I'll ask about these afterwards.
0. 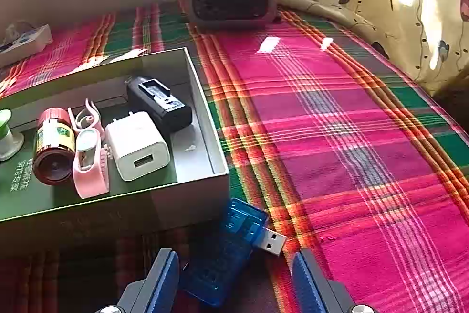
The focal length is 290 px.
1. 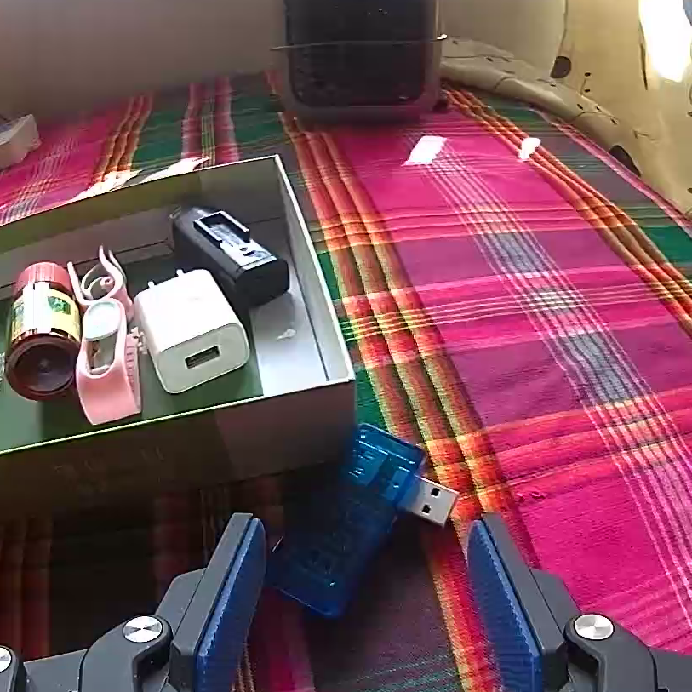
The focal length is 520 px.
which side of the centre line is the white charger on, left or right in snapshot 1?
left

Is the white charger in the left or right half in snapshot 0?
left

